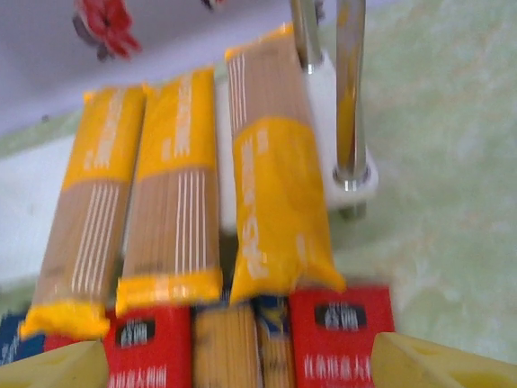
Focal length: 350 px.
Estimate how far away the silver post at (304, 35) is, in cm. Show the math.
Actual size ≈ 2.2 cm
Opposite edges: (295, 37), (317, 34)
Size in the image = √((317 - 295)² + (37 - 34)²) = 22 px
Depth = focal length · actual size / size in the image = 350 · 2.2 / 22 = 35.0 cm
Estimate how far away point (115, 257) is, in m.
0.323
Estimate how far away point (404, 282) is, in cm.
30.6
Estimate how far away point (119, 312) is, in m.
0.282
